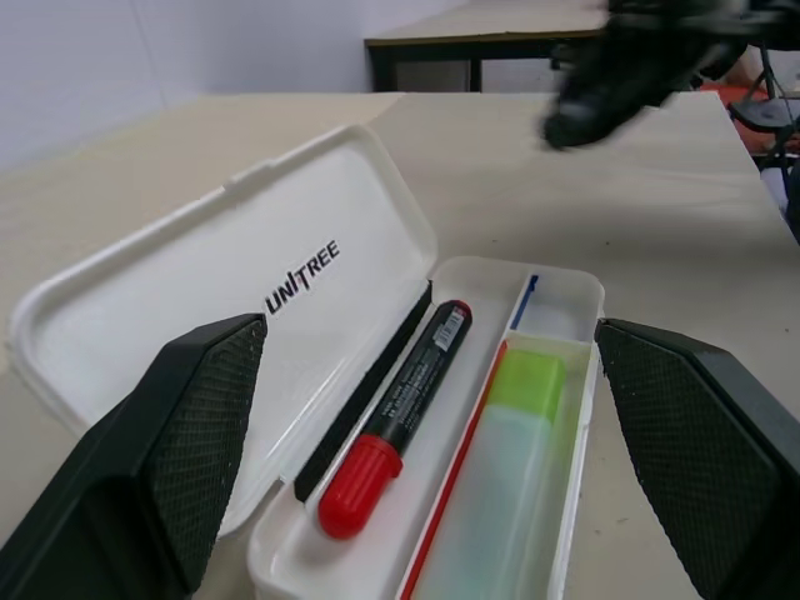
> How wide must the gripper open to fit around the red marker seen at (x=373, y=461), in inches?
0.7 inches.
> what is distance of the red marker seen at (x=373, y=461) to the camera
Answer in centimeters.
17.9 centimeters.
